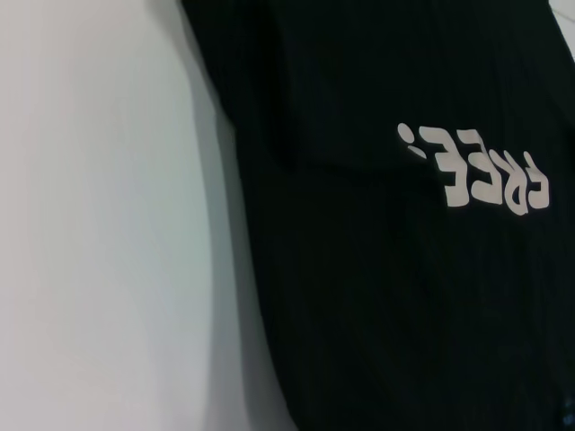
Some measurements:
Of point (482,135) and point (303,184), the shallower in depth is point (303,184).
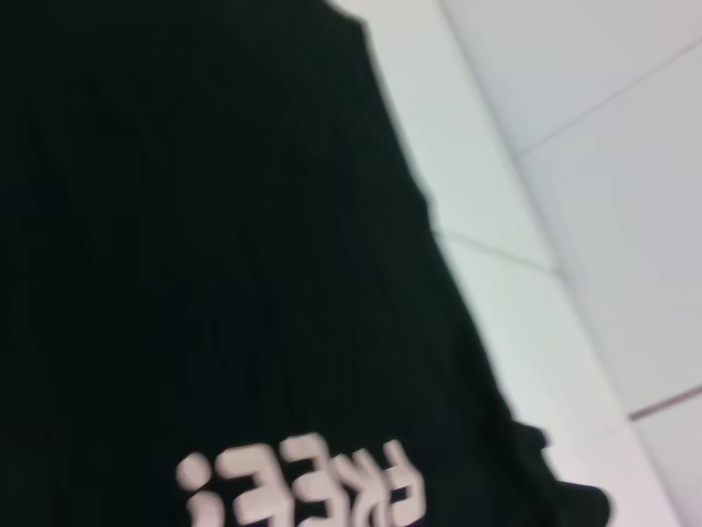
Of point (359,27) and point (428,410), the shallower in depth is point (428,410).
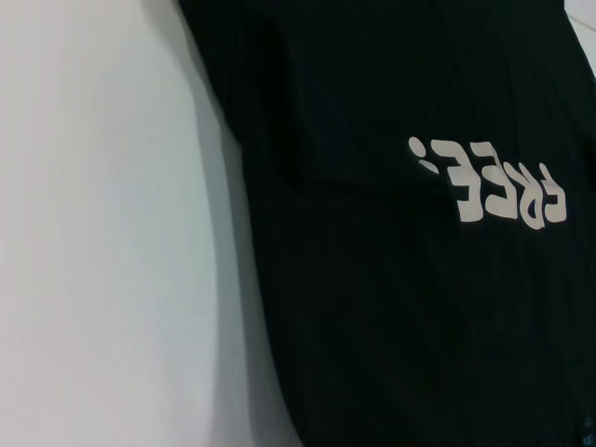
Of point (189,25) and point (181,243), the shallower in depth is point (181,243).
